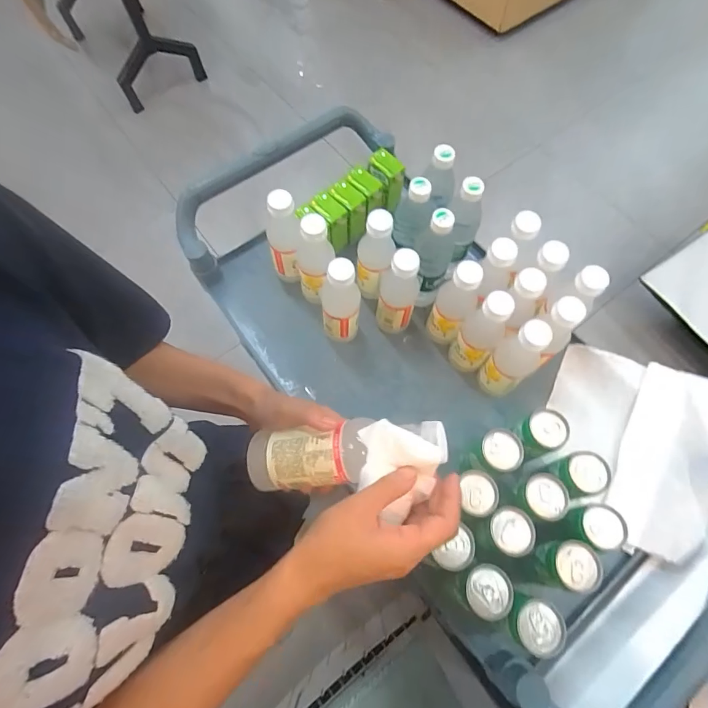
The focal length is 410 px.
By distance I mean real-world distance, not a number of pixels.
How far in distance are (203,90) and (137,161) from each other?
27.53 inches

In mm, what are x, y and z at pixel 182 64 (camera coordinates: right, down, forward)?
(-912, -1538, 2167)

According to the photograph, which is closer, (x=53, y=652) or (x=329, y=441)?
(x=53, y=652)

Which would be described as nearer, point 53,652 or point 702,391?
point 53,652

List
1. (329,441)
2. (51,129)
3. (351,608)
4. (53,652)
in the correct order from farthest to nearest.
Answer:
(51,129) > (351,608) > (329,441) > (53,652)

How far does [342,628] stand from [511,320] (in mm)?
1131

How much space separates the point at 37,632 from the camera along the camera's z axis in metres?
0.231

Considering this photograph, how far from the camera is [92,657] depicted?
0.267 m

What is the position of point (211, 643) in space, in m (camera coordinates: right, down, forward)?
(-0.112, 0.228, 0.322)

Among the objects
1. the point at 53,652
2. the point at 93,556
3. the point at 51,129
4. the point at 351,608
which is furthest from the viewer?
the point at 51,129

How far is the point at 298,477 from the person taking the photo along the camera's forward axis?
407mm

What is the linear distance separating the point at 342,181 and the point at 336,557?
643 mm

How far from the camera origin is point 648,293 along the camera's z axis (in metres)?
1.620

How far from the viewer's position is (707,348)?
1.525 m

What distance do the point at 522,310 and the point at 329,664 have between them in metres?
1.190

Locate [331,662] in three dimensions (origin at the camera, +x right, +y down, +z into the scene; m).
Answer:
(-0.067, 0.921, 1.220)

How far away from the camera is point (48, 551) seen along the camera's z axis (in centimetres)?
23.8

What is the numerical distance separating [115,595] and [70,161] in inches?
74.99

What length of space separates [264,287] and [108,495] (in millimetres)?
573

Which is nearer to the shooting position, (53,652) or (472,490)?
(53,652)

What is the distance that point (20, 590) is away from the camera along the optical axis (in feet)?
0.732

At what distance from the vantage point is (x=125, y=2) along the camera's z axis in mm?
2070

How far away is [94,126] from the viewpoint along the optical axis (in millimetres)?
1738
